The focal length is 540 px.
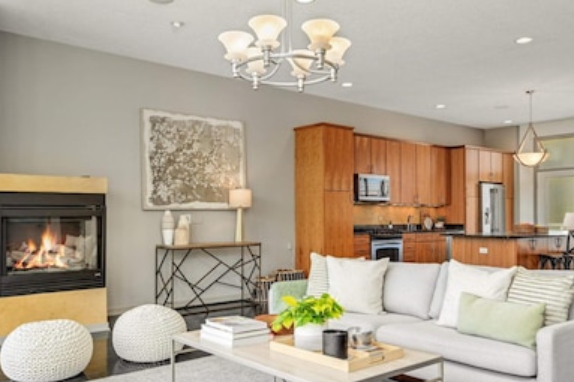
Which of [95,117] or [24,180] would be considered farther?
[95,117]

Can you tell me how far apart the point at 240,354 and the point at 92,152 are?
13.4ft

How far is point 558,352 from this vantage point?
8.85 ft

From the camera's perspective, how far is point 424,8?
5031mm

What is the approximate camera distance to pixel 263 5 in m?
4.93

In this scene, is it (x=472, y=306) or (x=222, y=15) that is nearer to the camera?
(x=472, y=306)

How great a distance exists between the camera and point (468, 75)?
7.43 m

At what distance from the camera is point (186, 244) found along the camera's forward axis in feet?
21.0

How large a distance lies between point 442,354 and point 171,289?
416cm

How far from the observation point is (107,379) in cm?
375

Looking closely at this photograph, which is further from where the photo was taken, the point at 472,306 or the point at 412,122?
the point at 412,122

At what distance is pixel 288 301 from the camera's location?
2.79 meters

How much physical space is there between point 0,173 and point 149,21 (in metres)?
2.15

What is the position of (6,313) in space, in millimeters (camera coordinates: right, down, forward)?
(-2587, 1136, 4872)

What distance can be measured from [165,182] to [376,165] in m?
3.91

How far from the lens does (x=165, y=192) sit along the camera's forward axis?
6.60 meters

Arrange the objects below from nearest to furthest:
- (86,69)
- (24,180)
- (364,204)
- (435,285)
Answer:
1. (435,285)
2. (24,180)
3. (86,69)
4. (364,204)

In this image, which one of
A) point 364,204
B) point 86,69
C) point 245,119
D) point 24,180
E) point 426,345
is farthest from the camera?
point 364,204

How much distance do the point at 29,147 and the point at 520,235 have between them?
6.22 metres

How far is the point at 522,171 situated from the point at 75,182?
937 cm

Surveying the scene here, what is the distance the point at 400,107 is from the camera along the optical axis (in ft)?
31.4

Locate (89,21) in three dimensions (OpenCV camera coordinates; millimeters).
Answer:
(-1931, -1645, 5315)

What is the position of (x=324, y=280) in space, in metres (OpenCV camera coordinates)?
(0.31, 0.74, 4.38)
